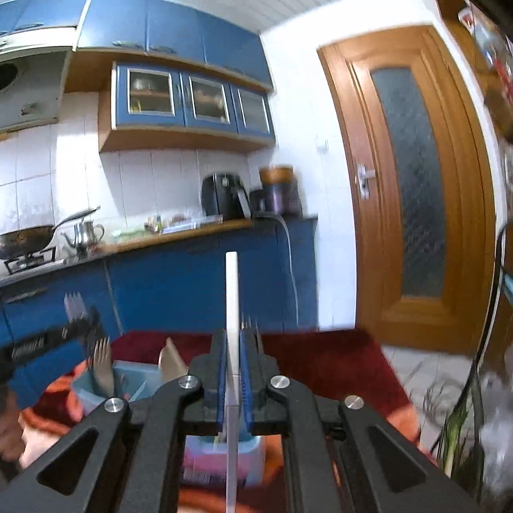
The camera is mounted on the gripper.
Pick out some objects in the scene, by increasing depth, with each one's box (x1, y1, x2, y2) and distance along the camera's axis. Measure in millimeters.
1. blue wall cabinet: [2, 263, 120, 404], 555 mm
2. blue wall cabinet: [115, 64, 185, 128], 877 mm
3. silver teapot: [62, 220, 105, 253], 990 mm
4. blue wall cabinet: [181, 72, 238, 133], 1105 mm
5. black air fryer: [201, 173, 251, 221], 1223 mm
6. blue wall cabinet: [231, 85, 275, 139], 1321 mm

